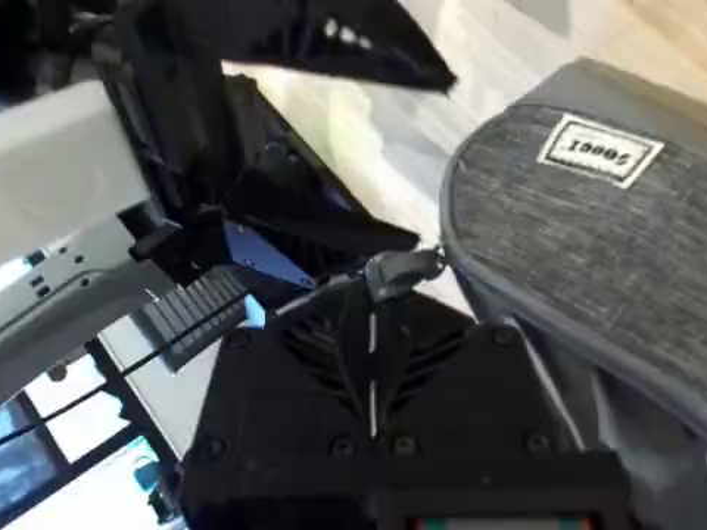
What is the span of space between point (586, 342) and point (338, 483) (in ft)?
0.289

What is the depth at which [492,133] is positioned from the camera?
0.218m

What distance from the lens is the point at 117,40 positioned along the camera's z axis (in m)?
0.189

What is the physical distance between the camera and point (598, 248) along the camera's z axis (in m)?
0.163

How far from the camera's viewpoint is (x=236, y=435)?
0.116 meters

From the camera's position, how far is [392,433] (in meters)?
0.114

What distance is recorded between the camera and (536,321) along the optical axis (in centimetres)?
16.3

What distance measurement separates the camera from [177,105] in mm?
212

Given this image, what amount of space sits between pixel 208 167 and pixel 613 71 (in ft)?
0.582

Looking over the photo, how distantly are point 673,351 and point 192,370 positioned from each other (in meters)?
2.359

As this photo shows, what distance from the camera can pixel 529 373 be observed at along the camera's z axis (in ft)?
0.425

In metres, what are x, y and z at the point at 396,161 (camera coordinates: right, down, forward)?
(0.029, -0.069, 0.358)

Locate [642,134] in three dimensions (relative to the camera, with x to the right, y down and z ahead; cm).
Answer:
(9.8, -4.4, 17.9)

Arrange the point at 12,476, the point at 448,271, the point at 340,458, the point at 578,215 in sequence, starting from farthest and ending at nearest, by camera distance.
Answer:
the point at 12,476 > the point at 448,271 > the point at 578,215 > the point at 340,458

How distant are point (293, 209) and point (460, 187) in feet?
0.327

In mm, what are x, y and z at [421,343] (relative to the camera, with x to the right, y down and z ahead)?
(18, 21, 145)

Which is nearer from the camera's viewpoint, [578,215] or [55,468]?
[578,215]

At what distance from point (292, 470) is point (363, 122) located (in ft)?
0.980

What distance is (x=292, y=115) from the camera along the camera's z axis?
1.447ft

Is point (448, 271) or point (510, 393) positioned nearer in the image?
point (510, 393)

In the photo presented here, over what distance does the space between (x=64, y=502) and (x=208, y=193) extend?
2.366 m

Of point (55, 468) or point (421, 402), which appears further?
point (55, 468)

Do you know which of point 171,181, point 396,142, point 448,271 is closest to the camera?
point 171,181
